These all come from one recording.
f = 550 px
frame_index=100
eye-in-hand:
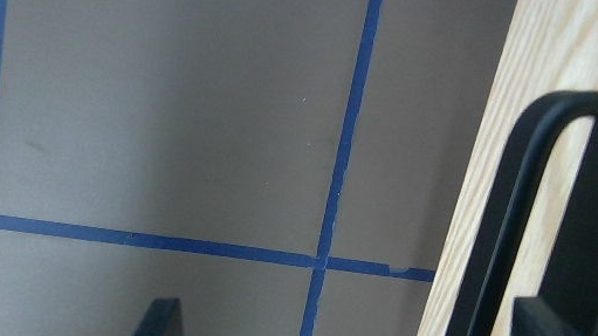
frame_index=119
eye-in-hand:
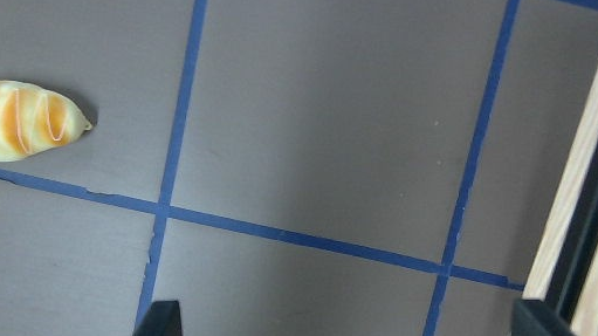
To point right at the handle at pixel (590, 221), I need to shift 8.8 cm right and 1.6 cm up.
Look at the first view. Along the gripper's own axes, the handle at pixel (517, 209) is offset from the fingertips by 4.2 cm right, 3.5 cm up and 1.3 cm back.
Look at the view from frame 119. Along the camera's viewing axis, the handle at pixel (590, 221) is 19.3 cm out.
